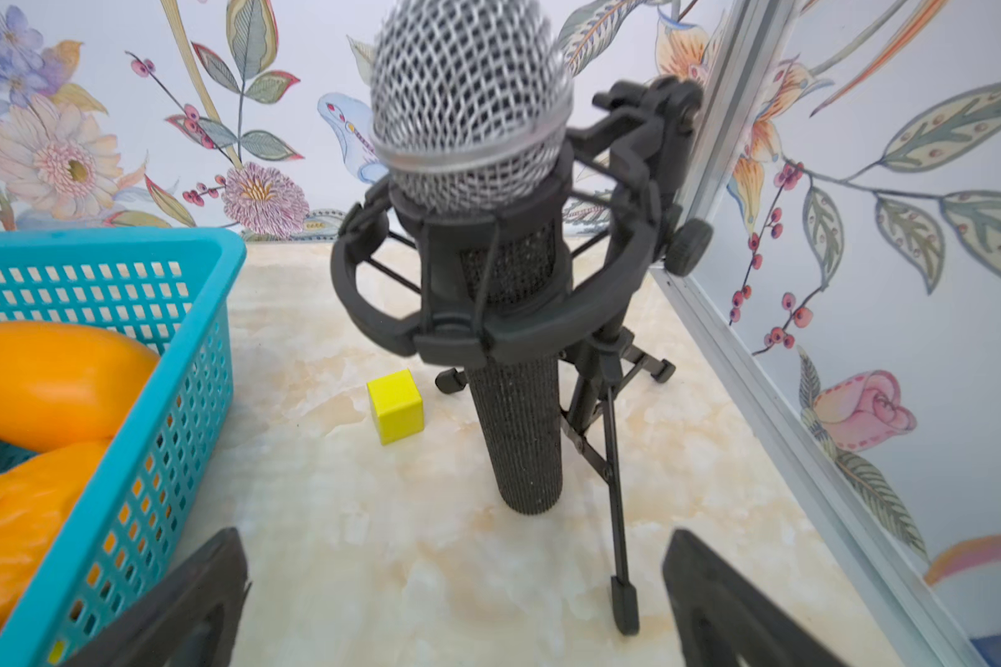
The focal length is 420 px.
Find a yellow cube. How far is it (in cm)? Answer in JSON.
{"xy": [395, 407], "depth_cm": 25.8}
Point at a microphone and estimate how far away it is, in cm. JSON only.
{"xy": [468, 88], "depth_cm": 9.0}
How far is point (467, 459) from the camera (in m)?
0.267
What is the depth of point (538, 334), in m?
0.101
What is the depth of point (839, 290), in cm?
32.2
